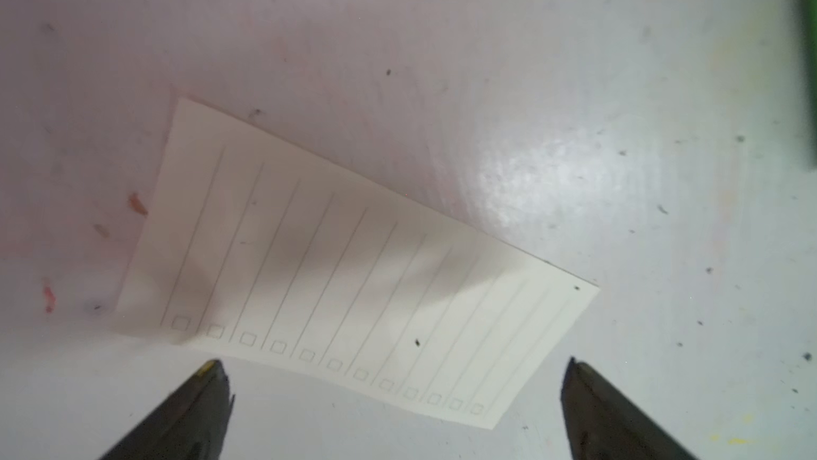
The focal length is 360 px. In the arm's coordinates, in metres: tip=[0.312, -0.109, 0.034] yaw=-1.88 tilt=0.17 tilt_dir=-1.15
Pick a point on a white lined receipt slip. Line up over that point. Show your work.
White lined receipt slip: pixel (292, 268)
Going straight down, the gripper lands at: (383, 316)
Error right in the image ≈ -0.027 m
Error up in the image ≈ 0.020 m
Image right, in the arm's axes = (cos(yaw), sin(yaw)) = (cos(-1.88), sin(-1.88)) = (-0.304, -0.953)
Image up, in the arm's axes = (-sin(yaw), cos(yaw)) = (0.953, -0.304)
Move = error right × image right + error up × image up = -0.027 × (-0.304, -0.953) + 0.020 × (0.953, -0.304) = (0.027, 0.020) m
Target = tip + move = (0.312, -0.109) + (0.027, 0.020) = (0.339, -0.089) m
Length of the move = √(0.027² + 0.020²) = 0.034 m
Lined up to begin with (within 0.02 m)? 0.034 ≥ 0.02, so no
